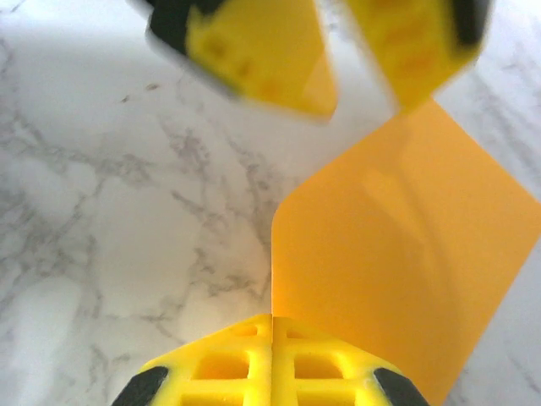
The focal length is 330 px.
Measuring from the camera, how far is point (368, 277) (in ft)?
0.472

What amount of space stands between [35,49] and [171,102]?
73 mm

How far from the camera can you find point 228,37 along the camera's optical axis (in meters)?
0.088

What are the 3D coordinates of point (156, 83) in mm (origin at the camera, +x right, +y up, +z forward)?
(-59, 64, 173)

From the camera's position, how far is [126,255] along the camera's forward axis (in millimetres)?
128

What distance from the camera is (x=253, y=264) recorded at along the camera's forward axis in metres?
0.137

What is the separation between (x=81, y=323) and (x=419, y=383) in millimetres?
127

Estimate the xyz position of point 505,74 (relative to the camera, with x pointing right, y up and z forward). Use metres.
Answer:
(0.183, 0.102, 0.256)

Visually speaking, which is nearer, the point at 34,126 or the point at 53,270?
the point at 53,270

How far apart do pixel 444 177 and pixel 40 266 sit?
0.634 feet

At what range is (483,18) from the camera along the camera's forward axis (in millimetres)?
67

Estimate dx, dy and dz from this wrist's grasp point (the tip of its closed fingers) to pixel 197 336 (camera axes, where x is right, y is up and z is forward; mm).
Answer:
(-27, -11, 26)

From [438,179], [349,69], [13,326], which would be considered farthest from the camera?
[349,69]

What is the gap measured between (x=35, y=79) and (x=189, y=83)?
2.84 inches

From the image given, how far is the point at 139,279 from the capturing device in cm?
12.5

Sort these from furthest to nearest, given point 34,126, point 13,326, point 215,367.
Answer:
1. point 34,126
2. point 13,326
3. point 215,367

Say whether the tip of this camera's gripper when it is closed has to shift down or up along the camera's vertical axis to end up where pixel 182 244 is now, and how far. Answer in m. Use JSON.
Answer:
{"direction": "up", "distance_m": 0.020}

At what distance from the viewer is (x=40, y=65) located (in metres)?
0.163

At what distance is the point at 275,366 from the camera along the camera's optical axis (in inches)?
2.55

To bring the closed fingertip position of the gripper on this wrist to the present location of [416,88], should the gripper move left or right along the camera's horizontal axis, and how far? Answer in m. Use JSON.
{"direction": "right", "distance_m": 0.040}

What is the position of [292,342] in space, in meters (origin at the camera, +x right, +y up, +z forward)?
(0.005, -0.031, 0.075)

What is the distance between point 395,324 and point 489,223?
0.084 m

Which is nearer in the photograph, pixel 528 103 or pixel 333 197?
pixel 333 197

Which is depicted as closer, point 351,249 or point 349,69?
point 351,249

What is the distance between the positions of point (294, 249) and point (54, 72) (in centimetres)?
14.6

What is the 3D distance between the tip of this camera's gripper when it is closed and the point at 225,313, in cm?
3.7

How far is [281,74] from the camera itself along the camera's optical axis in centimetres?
10.5
